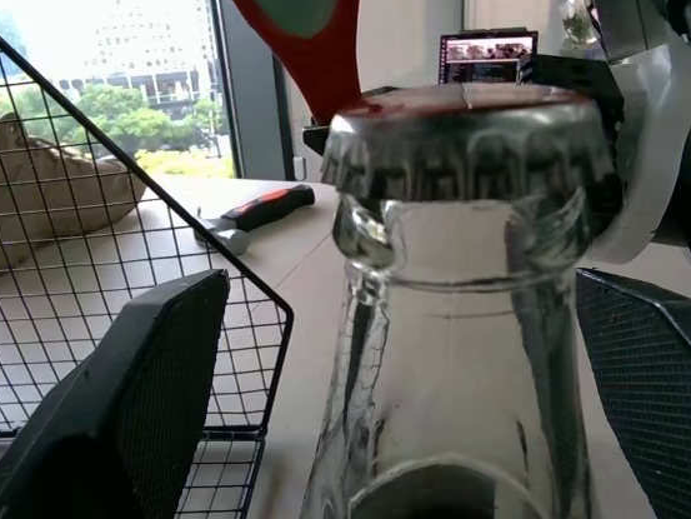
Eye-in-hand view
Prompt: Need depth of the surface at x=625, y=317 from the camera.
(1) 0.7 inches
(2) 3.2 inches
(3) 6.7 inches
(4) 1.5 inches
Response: (2)

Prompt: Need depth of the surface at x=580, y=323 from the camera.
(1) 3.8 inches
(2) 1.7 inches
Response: (1)

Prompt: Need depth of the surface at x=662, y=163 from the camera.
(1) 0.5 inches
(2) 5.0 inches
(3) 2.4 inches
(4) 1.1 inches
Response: (2)

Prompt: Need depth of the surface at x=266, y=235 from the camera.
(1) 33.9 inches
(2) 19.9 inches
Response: (2)

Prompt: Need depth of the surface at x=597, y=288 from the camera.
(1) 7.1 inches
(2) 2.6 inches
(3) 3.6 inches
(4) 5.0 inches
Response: (3)

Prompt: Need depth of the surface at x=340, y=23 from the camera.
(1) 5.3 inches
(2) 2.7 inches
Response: (1)

